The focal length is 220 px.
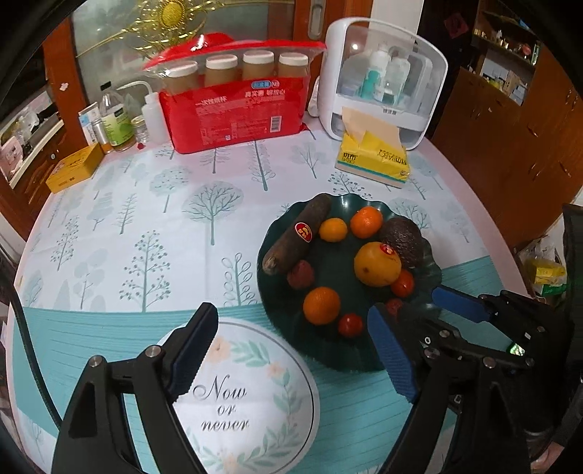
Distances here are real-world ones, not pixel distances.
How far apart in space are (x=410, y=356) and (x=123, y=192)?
476mm

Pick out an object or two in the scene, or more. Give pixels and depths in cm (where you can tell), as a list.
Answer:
- dark green wavy plate [276, 321]: 21.6 cm
- yellow box [74, 166]
- yellow tissue pack [373, 156]: 34.7 cm
- blackened banana [297, 233]: 25.6 cm
- avocado [402, 239]: 24.6 cm
- yellow stickered fruit [377, 264]: 22.5 cm

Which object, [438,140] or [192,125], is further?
[438,140]

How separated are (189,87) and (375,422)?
53.5 centimetres

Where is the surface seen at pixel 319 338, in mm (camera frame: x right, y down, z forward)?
(30, 95, 219)

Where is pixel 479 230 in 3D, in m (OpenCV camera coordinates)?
(0.396, -0.036, 0.345)

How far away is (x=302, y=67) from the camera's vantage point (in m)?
0.313

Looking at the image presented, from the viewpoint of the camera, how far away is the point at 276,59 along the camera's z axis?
0.978 feet

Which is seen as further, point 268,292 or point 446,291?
point 268,292

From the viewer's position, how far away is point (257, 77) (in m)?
0.308

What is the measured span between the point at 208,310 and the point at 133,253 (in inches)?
9.87

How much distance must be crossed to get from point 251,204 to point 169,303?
7.21 inches

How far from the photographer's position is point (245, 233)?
30.1cm

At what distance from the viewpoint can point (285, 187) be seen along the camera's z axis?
35.4cm

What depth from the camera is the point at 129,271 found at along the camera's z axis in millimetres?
255

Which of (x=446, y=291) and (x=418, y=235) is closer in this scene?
(x=446, y=291)

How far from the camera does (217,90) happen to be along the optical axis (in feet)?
0.969

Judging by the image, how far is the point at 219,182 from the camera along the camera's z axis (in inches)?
13.94
